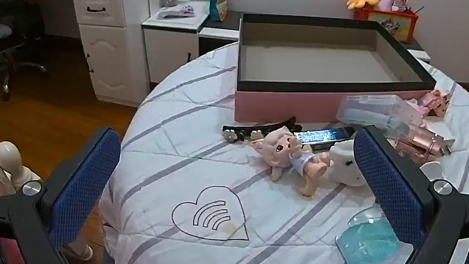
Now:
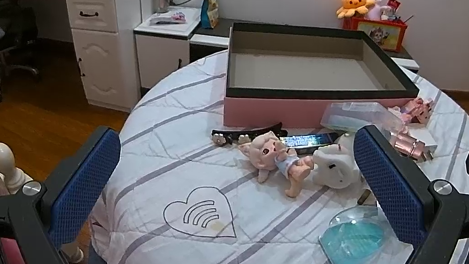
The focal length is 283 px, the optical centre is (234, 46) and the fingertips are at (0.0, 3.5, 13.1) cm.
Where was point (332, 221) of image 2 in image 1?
[350, 221]
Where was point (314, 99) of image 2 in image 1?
[328, 92]
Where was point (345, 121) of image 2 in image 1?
[362, 114]
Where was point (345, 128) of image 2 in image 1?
[362, 122]
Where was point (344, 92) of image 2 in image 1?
[359, 85]
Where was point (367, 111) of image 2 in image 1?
[385, 104]
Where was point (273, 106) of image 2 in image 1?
[286, 100]
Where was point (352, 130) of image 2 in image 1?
[368, 124]
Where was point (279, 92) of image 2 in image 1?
[291, 85]
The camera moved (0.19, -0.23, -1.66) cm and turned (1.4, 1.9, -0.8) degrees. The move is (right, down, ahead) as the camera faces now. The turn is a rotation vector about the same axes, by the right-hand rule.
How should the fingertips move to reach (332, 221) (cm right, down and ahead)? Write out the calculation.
Same point in image 1: (350, 221)
Lens distortion: too large to triangulate
Depth ≈ 22.5 cm
Right of the camera ≈ 9.5 cm
Down from the camera ≈ 17.1 cm
From the fingertips = (right, down, depth) - fingertips = (9.5, 17.1, 22.5) - (0.0, 3.5, 13.1) = (9.5, 13.6, 9.4) cm
Between the fingers? no
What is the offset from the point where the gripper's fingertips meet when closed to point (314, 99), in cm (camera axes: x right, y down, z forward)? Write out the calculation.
Same point in image 1: (328, 92)
Lens distortion: small
With the camera's turn undone = (328, 92) rotated by (-1.4, -1.9, 0.8) degrees = (317, 100)
Disparity in x = 317 - 314 = 3 px, too small to triangulate
Depth ≈ 35.1 cm
Right of the camera ≈ 10.3 cm
Down from the camera ≈ 6.9 cm
From the fingertips = (right, down, depth) - fingertips = (10.3, 6.9, 35.1) - (0.0, 3.5, 13.1) = (10.3, 3.4, 22.0) cm
Between the fingers? no
